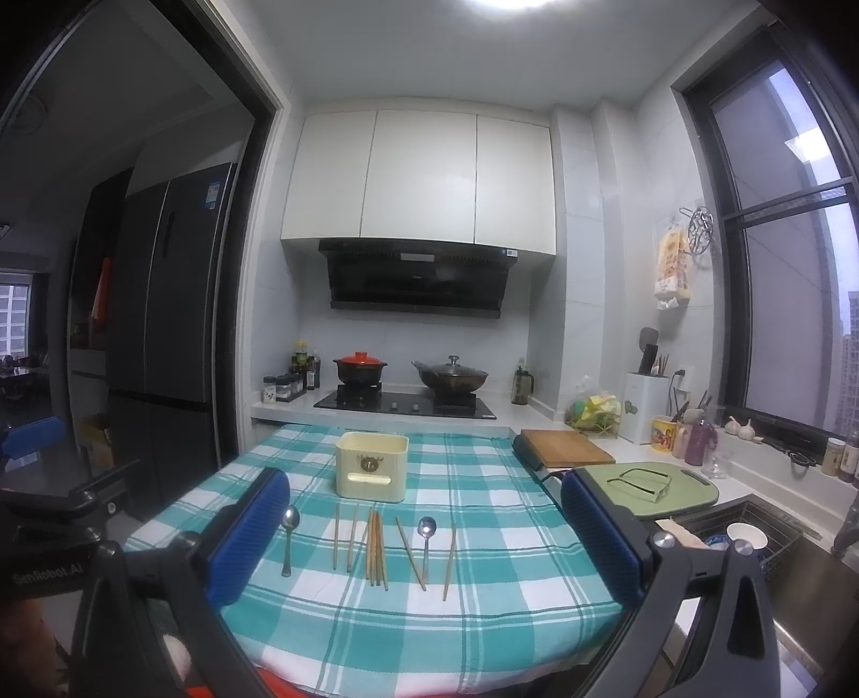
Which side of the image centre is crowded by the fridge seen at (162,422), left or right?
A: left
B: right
A
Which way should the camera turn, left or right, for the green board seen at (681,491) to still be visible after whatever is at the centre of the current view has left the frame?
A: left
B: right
B
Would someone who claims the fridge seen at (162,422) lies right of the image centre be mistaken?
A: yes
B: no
A
